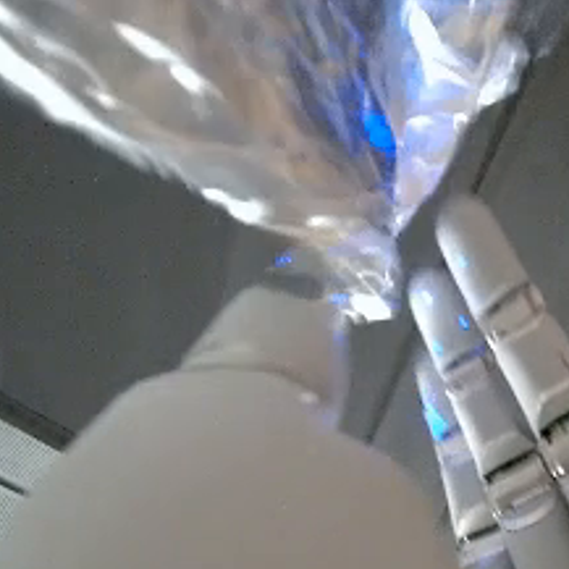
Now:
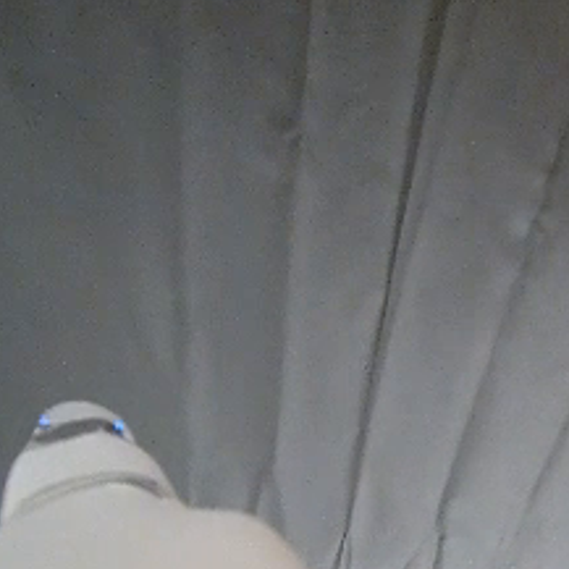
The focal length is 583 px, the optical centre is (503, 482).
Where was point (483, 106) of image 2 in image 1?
out of view
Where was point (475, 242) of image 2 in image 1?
[559, 205]
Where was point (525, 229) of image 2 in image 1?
out of view
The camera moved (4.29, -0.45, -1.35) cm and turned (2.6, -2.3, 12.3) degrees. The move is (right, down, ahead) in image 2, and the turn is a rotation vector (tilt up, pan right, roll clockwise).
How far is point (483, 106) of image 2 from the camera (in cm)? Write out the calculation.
Match in image 1: out of view, so can't triangulate
Estimated depth ≈ 43.0 cm
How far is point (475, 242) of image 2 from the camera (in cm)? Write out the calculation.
Match in image 1: (559, 205)
Lens distortion: small, but non-square pixels can throw off triangulation
Estimated depth ≈ 47.2 cm
